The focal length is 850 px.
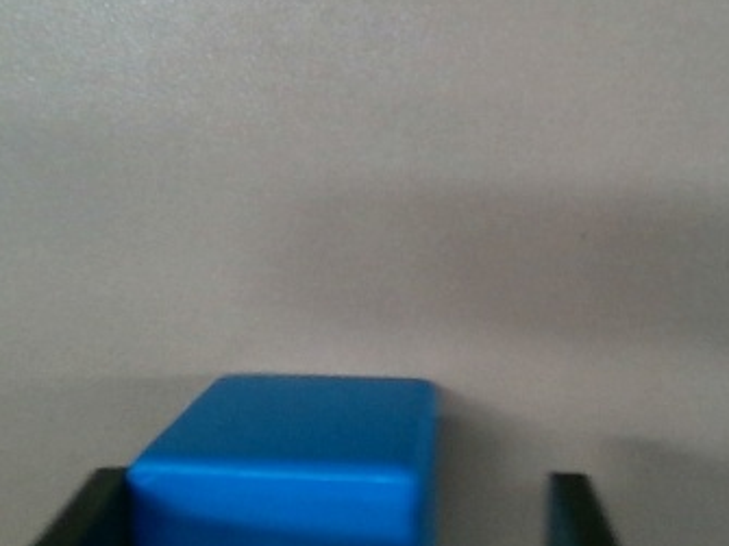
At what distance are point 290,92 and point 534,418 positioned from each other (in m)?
0.09

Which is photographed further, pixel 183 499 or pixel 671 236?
pixel 671 236

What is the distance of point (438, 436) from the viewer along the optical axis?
0.19 m

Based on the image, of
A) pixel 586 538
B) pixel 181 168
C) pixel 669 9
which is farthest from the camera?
pixel 181 168

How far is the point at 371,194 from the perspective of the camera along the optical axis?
0.587ft

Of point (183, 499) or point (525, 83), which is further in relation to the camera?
point (525, 83)

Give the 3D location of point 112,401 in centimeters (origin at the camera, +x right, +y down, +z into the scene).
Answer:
(-5.7, 2.9, 19.6)

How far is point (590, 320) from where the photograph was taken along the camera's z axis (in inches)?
6.98

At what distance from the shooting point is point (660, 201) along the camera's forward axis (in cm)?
17.1

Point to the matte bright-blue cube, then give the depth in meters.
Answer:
(283, 544), 0.142 meters

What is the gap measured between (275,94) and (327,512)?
8.6 cm

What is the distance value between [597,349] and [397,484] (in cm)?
6.2

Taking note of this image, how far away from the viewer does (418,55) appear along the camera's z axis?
0.565 ft

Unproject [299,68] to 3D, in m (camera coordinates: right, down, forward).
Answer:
(-0.014, -0.043, 0.176)

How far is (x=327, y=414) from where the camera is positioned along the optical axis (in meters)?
0.16

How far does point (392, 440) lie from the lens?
0.494 feet

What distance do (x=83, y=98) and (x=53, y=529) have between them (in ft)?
0.30

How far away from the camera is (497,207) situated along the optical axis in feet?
0.58
